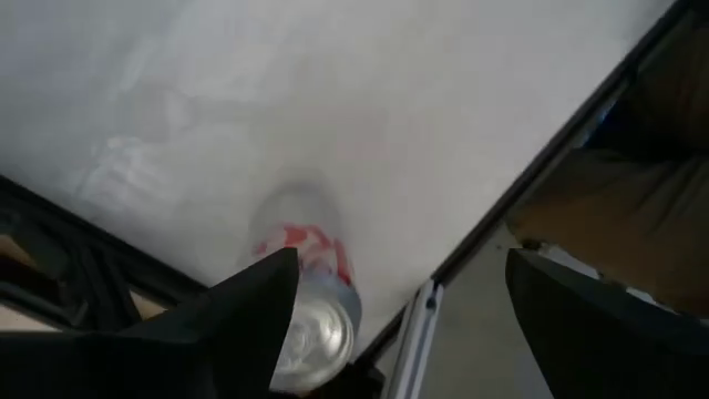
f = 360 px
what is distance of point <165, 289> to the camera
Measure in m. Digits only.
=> 0.26
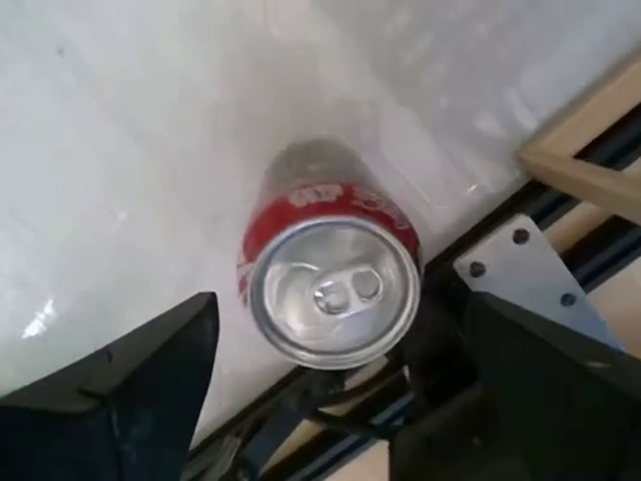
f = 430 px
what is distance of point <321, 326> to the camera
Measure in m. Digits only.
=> 0.15
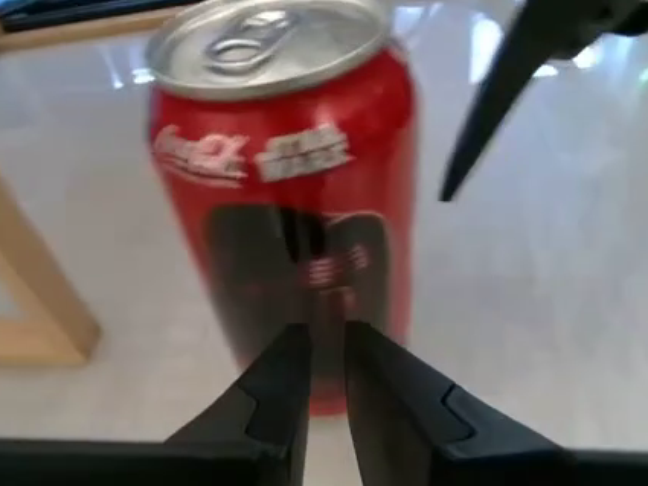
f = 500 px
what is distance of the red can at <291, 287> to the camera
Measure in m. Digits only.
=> 0.11
